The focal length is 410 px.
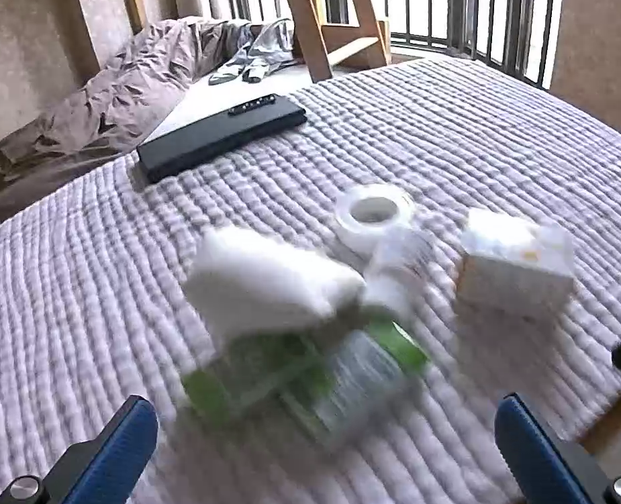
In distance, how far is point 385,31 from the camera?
4.508ft

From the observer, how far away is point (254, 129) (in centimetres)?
35.5

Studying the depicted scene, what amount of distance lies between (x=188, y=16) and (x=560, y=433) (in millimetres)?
2534

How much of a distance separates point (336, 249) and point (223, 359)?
9.9 cm

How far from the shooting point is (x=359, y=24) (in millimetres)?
1366

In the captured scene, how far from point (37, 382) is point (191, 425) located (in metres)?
0.112

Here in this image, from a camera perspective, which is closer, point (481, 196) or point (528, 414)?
point (528, 414)

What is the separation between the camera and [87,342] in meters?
0.217

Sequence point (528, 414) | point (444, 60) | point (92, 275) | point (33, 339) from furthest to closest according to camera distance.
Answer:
point (444, 60)
point (92, 275)
point (33, 339)
point (528, 414)

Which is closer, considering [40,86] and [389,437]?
[389,437]

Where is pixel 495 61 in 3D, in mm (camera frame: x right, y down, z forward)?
(785, -846, 1527)

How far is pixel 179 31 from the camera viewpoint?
1746mm

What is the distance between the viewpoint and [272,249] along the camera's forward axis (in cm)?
17.8

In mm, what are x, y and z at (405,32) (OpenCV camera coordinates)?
(483, -1157, 1898)

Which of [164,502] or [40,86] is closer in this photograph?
[164,502]

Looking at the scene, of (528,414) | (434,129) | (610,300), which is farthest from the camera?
(434,129)

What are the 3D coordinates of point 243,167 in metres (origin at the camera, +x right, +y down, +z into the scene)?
(-0.055, -0.069, 0.330)

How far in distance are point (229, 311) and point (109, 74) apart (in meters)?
2.003

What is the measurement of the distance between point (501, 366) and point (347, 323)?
7.8cm

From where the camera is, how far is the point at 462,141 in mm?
326

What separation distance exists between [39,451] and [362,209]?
23.9cm

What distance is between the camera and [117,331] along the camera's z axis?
22.0cm

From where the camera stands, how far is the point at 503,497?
0.132 metres
